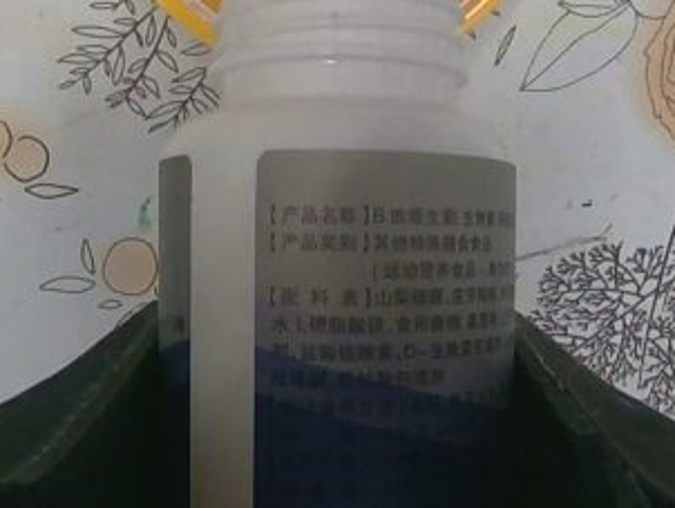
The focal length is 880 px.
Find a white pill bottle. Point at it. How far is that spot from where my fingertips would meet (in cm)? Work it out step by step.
Where the fingertips would meet: at (338, 327), depth ~ 14.9 cm
White pill bottle: at (336, 211), depth ~ 10.2 cm
Ahead = object depth - fingertip depth = 10.2 - 14.9 = -4.7 cm
Right of the fingertips ~ 0.0 cm
Down from the fingertips ~ -1.9 cm
Total distance = sqrt(ahead**2 + right**2 + down**2) = sqrt((-4.7)**2 + 0.0**2 + (-1.9)**2) = 5.1 cm
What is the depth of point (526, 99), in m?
0.17
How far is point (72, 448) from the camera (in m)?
0.09
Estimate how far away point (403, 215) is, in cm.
10.3
